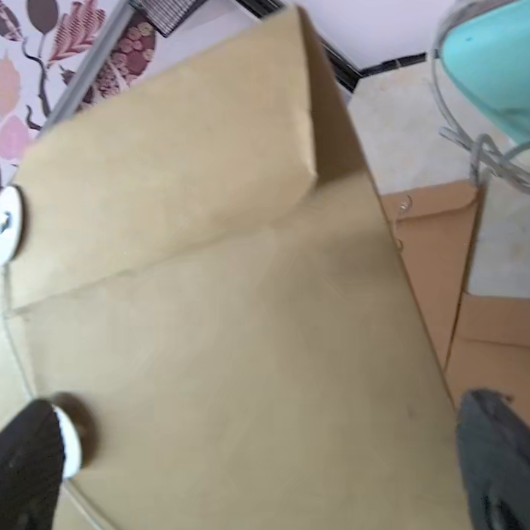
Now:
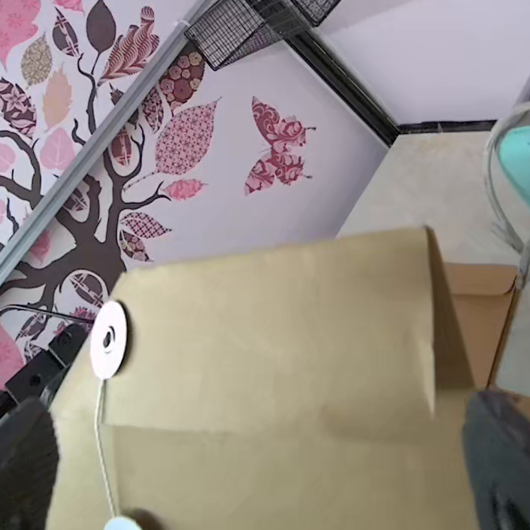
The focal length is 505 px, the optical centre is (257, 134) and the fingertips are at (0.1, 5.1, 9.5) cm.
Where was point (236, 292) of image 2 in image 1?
[124, 133]
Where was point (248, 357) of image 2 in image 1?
[139, 192]
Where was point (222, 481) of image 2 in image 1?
[135, 333]
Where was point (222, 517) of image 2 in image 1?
[141, 372]
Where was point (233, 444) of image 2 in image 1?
[139, 291]
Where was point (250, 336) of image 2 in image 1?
[140, 171]
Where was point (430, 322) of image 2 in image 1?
[306, 92]
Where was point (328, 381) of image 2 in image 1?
[214, 186]
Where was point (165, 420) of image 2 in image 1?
[66, 283]
